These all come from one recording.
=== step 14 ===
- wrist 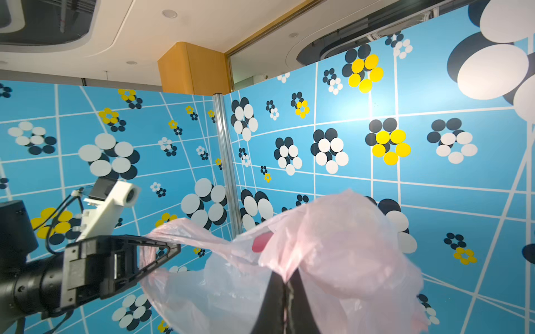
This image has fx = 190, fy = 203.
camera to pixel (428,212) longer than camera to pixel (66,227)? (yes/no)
No
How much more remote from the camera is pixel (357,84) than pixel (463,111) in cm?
11.1
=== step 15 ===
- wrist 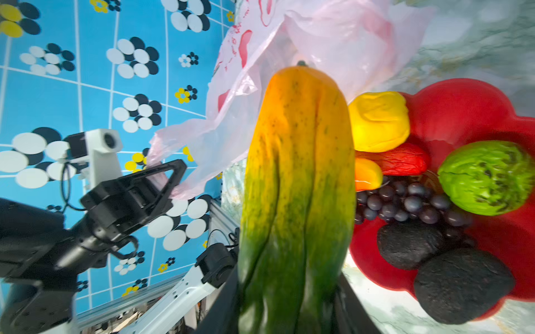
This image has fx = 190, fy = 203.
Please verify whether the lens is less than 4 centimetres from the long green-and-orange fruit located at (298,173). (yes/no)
No
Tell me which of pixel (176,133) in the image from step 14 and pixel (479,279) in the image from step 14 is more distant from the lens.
pixel (176,133) in the image from step 14
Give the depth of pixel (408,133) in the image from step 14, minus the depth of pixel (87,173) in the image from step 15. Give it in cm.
19.3
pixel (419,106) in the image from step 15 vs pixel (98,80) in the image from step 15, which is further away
pixel (98,80) in the image from step 15
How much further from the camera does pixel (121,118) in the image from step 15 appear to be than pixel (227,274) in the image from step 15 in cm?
6.9
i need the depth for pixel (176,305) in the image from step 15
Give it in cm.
41.7
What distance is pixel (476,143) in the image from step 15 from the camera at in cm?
18.6
